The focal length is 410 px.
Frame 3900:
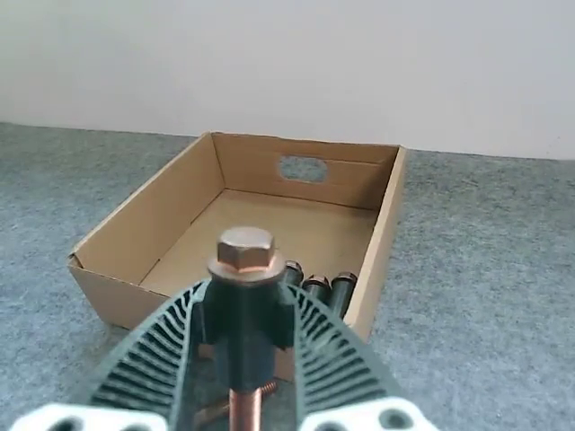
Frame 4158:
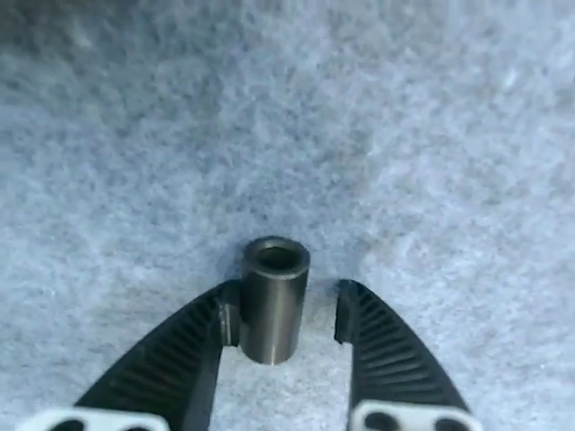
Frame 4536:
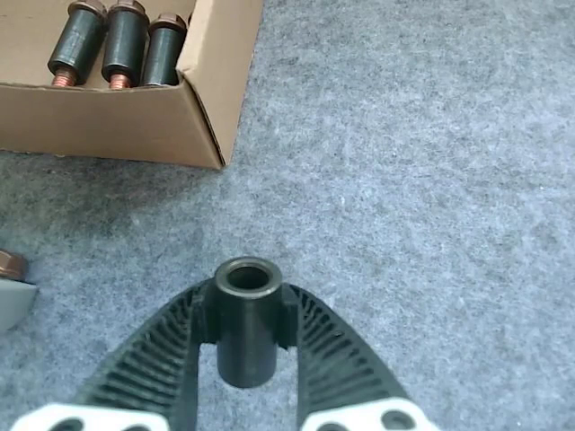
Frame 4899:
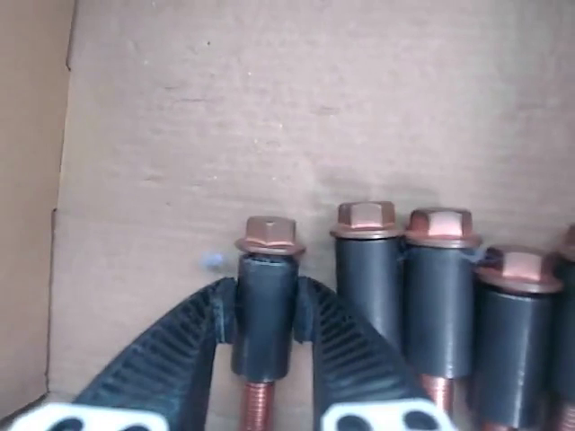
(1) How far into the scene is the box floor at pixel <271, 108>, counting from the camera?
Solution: roughly 14.7 centimetres
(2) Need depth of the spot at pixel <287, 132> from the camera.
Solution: roughly 14.6 centimetres
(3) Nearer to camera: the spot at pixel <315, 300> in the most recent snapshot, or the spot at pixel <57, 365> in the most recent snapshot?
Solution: the spot at pixel <315, 300> in the most recent snapshot
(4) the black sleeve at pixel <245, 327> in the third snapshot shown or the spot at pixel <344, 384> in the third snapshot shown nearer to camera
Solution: the spot at pixel <344, 384> in the third snapshot shown
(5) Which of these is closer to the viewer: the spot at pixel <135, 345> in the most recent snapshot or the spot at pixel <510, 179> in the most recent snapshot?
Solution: the spot at pixel <135, 345> in the most recent snapshot
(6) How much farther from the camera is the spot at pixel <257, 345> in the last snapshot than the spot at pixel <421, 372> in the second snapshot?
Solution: 3.2 centimetres
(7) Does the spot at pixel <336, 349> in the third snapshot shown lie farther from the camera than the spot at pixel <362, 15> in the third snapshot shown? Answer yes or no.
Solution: no
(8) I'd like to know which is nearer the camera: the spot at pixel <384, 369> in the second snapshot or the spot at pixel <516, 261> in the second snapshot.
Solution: the spot at pixel <384, 369> in the second snapshot
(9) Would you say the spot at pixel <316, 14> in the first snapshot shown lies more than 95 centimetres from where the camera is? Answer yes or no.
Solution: no
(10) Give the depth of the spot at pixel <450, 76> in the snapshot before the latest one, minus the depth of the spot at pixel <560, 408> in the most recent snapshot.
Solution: 8.4 centimetres
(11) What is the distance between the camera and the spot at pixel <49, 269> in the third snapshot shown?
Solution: roughly 17.3 centimetres
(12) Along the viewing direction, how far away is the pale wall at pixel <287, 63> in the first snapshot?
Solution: roughly 42.1 centimetres
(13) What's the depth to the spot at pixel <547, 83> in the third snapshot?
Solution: roughly 19.3 centimetres
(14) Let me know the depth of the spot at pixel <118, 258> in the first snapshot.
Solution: roughly 28.9 centimetres
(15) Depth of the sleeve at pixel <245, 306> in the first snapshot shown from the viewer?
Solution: roughly 10.5 centimetres
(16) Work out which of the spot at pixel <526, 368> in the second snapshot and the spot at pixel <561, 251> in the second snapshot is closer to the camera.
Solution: the spot at pixel <561, 251> in the second snapshot
